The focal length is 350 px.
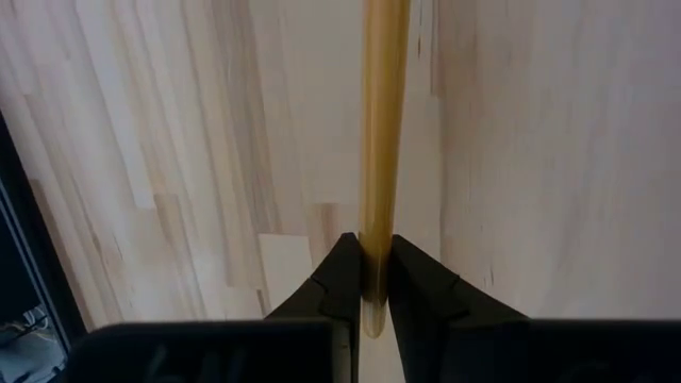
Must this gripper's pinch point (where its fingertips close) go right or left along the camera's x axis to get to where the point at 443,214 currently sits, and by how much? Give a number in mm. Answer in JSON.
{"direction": "right", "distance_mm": 52}

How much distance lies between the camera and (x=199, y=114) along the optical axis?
247mm

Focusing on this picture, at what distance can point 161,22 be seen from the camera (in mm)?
233

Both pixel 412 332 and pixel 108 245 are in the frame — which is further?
pixel 108 245

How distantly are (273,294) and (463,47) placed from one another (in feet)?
0.73

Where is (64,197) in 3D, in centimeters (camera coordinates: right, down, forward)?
(-26.7, 0.2, 32.7)

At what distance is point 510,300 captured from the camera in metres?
0.22

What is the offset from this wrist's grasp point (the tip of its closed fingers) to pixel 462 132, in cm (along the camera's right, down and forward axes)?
(5.8, -5.5, 8.6)

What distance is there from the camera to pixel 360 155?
21.5cm

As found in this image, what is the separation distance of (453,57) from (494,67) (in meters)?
0.02

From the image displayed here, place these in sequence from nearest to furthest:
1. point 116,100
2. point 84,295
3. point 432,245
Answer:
point 432,245
point 116,100
point 84,295

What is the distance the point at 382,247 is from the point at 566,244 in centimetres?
15.9

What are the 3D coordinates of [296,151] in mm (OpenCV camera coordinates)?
(-31, -29, 232)

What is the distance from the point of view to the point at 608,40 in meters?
0.16

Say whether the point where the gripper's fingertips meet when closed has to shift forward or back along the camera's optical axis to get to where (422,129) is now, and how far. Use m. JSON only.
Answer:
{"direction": "forward", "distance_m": 0.092}

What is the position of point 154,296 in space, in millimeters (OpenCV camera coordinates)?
(-182, 98, 330)

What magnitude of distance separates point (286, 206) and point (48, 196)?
26.3 centimetres

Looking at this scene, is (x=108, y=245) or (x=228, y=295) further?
(x=108, y=245)

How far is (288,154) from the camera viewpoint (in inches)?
9.24

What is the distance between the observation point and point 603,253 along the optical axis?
0.19 m

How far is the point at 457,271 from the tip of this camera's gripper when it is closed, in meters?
0.13

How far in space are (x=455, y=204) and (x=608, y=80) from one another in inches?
3.82

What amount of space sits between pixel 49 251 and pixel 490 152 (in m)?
0.43

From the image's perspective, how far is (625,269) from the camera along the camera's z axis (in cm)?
19.2

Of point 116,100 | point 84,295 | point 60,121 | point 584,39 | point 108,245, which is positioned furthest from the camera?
point 84,295

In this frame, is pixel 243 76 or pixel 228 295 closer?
pixel 243 76

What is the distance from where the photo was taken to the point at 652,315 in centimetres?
19.5
